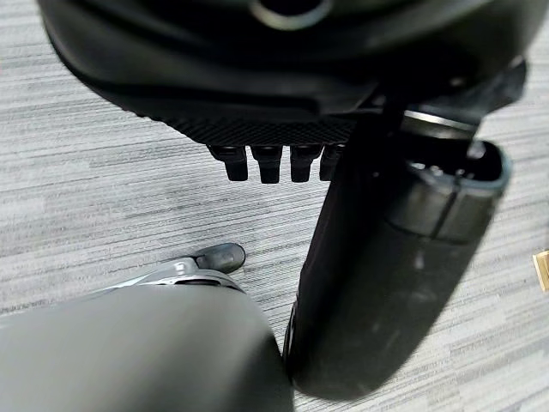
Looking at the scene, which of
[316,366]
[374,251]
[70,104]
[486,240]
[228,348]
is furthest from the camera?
[486,240]

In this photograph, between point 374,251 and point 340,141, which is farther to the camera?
point 340,141

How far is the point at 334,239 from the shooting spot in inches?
2.25

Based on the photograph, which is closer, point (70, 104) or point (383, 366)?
point (383, 366)

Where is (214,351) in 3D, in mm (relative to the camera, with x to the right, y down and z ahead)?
(-29, 52, 102)

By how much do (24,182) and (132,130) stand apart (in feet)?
0.801

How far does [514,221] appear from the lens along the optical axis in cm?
77.0

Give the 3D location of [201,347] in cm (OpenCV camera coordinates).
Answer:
(-3.5, 5.2, 10.3)

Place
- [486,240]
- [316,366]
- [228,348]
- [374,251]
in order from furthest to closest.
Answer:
[486,240] → [228,348] → [316,366] → [374,251]

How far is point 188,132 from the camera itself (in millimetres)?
81

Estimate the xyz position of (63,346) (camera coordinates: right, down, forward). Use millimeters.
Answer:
(-90, 51, 102)

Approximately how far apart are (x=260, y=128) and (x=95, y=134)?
0.683 metres

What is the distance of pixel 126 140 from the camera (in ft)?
1.937

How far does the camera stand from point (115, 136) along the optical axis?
0.587 meters

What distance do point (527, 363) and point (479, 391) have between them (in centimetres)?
17.9

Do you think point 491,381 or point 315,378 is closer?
point 315,378

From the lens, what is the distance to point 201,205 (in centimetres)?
59.8

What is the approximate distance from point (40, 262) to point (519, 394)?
3.995 feet

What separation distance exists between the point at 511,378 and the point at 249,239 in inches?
31.59

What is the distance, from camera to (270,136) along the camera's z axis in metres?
0.081

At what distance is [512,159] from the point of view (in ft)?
2.629

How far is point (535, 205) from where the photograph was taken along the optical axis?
0.794 m

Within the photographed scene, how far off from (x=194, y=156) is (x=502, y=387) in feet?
3.276
